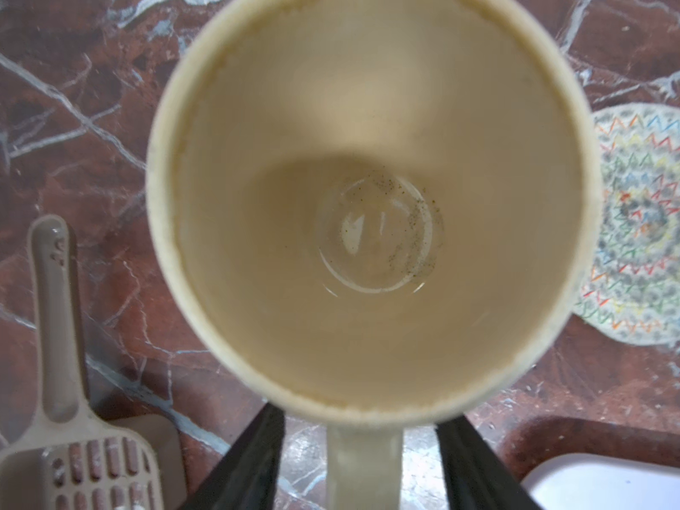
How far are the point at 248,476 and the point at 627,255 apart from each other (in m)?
0.175

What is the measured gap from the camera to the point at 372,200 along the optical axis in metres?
0.133

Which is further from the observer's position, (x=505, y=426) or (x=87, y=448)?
(x=87, y=448)

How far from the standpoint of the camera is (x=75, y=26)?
180mm

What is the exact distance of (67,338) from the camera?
0.492 ft

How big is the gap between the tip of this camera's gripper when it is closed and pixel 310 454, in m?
0.076

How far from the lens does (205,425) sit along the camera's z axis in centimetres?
15.9

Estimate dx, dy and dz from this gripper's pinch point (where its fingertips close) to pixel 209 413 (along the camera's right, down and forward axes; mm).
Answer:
(-75, 29, 65)

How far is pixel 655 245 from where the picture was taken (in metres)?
0.124

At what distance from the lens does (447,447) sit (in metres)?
0.081

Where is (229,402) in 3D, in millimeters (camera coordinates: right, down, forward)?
(-58, 73, 158)

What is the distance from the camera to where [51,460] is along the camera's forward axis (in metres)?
0.167

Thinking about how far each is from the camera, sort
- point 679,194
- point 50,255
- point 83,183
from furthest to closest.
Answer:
1. point 83,183
2. point 50,255
3. point 679,194

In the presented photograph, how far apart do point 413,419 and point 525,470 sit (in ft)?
0.444

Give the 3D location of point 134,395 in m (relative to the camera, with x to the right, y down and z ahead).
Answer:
(-0.111, 0.072, 0.166)

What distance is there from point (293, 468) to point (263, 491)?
0.081 metres

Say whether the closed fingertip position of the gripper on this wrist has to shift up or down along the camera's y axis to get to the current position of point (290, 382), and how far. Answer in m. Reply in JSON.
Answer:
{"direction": "up", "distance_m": 0.028}

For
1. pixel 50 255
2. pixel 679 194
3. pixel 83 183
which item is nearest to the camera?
pixel 679 194

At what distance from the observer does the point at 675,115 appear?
0.403 feet

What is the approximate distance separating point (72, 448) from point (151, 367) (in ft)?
0.199

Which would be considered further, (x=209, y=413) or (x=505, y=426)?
(x=209, y=413)

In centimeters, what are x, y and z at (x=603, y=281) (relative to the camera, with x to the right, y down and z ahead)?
(12.5, 1.2, 12.7)

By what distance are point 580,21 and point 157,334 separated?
0.892 feet

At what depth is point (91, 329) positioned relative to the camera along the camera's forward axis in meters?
0.171

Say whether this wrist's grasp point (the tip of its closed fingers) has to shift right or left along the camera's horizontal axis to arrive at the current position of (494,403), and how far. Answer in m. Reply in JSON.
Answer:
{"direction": "right", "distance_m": 0.071}

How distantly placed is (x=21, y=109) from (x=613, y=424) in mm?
360

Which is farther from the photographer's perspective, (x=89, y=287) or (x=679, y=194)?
(x=89, y=287)
